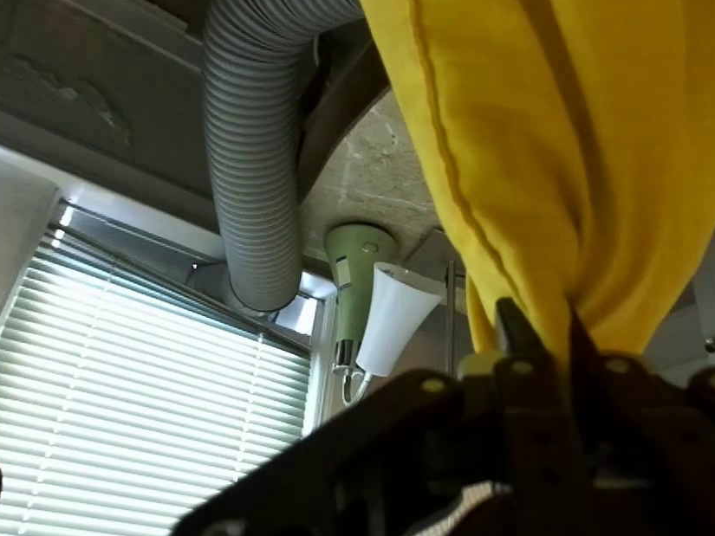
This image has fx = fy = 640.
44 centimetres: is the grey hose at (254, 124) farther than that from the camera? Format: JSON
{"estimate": true}
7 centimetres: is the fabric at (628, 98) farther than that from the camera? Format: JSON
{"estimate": true}
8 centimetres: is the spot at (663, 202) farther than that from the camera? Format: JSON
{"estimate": true}
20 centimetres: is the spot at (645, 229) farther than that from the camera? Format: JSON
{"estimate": false}
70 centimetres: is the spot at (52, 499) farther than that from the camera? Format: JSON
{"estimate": true}
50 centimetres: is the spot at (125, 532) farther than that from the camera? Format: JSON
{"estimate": true}
